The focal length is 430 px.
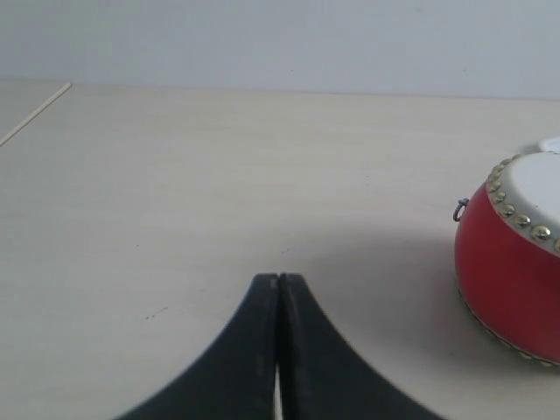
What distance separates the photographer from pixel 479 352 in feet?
0.99

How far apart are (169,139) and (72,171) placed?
119mm

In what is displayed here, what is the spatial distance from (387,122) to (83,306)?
1.414ft

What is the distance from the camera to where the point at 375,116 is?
604mm

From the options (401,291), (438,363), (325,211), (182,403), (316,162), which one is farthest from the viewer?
(316,162)

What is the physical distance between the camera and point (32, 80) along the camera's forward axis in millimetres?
694

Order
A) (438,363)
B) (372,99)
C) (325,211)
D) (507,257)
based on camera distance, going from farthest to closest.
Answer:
(372,99) > (325,211) > (438,363) > (507,257)

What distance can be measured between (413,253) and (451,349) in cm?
9.6

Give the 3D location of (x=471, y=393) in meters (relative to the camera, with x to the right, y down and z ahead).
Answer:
(0.123, 0.129, 0.277)

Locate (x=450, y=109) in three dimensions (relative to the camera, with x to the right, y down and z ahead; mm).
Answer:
(247, -116, 621)

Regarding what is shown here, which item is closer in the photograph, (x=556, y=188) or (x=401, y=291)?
(x=556, y=188)

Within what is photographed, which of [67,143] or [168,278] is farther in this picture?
[67,143]

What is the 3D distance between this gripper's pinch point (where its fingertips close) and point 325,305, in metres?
0.22

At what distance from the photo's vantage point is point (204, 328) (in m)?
0.31

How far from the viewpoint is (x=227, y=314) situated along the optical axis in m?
0.32

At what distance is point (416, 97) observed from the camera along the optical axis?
0.66 metres

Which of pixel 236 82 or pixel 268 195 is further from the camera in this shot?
pixel 236 82

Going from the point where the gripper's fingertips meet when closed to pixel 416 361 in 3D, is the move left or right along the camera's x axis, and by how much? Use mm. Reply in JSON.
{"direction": "right", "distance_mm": 92}

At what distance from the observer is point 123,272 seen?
35.8 centimetres

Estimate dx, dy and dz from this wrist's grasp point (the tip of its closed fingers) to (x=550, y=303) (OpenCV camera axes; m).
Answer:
(0.159, 0.035, 0.137)

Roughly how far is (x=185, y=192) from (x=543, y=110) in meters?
0.52

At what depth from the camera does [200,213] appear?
16.67 inches

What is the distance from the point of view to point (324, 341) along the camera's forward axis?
3.22 inches

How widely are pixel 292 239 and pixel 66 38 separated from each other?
493 millimetres

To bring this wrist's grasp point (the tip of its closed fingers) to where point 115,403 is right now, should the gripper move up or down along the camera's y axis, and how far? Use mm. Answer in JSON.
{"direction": "down", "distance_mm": 100}

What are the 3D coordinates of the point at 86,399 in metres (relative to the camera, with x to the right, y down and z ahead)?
(-0.119, 0.130, 0.271)

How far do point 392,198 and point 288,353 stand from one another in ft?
1.24
